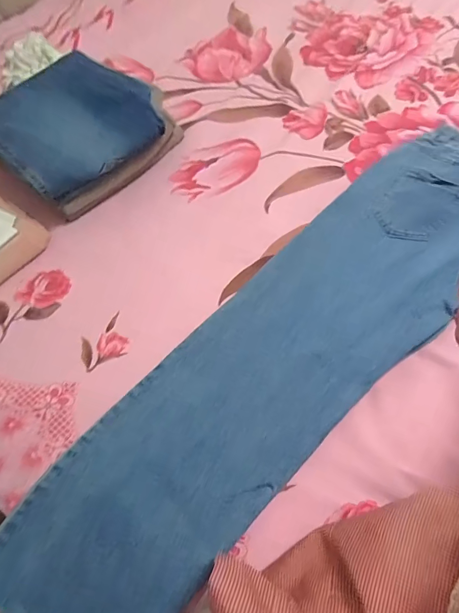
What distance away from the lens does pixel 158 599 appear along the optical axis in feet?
1.249

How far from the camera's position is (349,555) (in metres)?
0.315

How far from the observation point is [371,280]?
530 millimetres

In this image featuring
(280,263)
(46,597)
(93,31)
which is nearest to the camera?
(46,597)

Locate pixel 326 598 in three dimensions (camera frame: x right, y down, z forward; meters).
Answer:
(0.087, 0.258, 0.303)

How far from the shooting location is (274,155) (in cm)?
69.5

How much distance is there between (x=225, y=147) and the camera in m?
0.722

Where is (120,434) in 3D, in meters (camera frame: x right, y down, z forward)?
(-0.131, 0.160, 0.466)

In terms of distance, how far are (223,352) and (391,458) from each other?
0.251 meters

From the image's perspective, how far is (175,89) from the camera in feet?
2.695

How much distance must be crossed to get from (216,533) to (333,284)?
357 mm

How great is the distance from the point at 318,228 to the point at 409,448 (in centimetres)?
34.0

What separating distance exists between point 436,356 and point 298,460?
0.237 meters

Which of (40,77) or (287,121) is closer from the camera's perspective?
(40,77)

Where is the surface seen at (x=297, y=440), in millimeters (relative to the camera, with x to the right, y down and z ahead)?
(86, 166, 438)

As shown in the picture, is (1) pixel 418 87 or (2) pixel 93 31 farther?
(2) pixel 93 31

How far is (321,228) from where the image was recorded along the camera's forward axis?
56.9 centimetres

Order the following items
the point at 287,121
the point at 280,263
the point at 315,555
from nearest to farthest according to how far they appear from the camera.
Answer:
the point at 315,555 < the point at 280,263 < the point at 287,121

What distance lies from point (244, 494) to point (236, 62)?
2.826 feet

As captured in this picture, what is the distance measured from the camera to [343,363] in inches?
18.82

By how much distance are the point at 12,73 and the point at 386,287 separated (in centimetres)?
85.5

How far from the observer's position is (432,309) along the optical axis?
0.487 meters

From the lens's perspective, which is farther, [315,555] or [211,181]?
[211,181]
